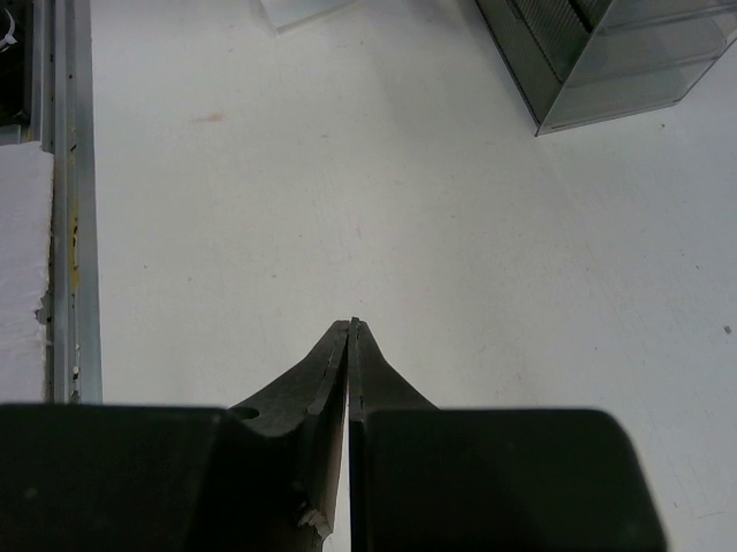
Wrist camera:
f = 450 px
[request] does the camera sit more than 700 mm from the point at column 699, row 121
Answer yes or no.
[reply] no
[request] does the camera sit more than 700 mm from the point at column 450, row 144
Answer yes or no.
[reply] no
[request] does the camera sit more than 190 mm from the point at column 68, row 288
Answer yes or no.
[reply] yes
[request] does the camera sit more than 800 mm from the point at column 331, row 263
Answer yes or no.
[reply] no
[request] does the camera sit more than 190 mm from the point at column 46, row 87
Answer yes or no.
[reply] yes
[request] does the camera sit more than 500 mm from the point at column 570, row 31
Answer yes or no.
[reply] no
